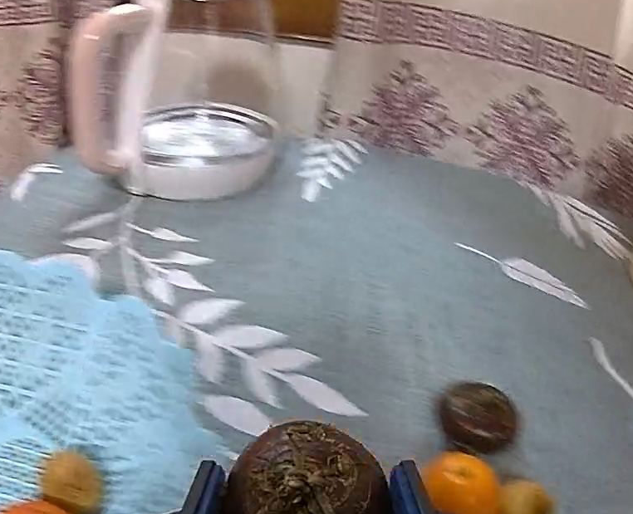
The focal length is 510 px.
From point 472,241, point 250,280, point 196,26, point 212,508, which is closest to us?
point 212,508

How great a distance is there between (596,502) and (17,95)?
26.94 inches

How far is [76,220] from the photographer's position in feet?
1.15

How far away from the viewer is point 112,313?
0.690ft

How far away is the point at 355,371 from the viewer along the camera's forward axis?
0.27m

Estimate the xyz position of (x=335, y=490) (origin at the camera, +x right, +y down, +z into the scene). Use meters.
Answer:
(0.004, 0.050, 0.101)

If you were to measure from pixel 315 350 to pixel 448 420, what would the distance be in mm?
83

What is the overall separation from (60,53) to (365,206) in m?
0.41

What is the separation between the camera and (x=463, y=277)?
36.0 centimetres

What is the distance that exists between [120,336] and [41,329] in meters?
0.04

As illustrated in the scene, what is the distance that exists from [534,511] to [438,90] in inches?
19.48

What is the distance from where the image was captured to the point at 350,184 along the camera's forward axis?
466mm

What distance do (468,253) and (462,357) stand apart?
0.12 meters

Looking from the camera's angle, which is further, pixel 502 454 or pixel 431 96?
pixel 431 96

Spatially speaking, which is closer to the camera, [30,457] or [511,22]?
[30,457]

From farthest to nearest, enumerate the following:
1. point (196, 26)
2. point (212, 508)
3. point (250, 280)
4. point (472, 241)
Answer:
1. point (472, 241)
2. point (196, 26)
3. point (250, 280)
4. point (212, 508)

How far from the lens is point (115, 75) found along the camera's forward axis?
338 mm

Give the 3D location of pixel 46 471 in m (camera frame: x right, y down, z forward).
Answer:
(-0.105, 0.078, 0.164)

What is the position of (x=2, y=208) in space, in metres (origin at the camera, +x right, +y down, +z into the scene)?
(-0.245, -0.048, 0.349)

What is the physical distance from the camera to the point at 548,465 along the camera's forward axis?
9.06 inches

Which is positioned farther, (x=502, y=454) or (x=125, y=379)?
(x=502, y=454)

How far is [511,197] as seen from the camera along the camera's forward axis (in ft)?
1.67

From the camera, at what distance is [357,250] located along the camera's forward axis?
368 mm
